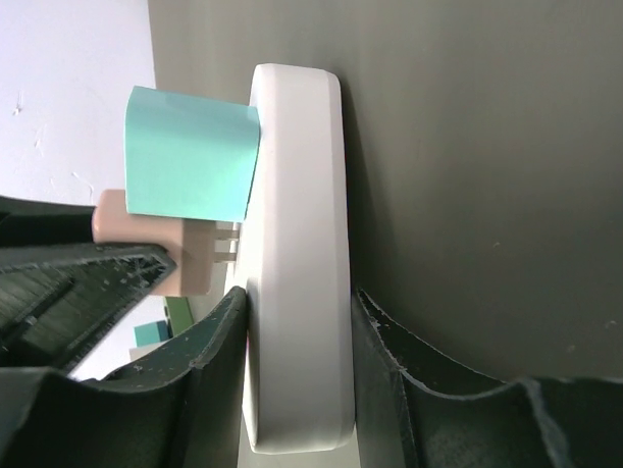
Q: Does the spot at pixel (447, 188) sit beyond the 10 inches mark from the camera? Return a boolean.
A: false
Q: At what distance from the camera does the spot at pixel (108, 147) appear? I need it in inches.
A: 25.9 inches
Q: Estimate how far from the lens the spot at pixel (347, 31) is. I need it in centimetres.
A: 15.1 centimetres
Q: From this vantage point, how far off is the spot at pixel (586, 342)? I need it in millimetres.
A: 84 millimetres
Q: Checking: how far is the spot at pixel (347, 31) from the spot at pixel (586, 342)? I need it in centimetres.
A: 12.8 centimetres
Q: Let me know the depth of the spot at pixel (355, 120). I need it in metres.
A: 0.153 metres
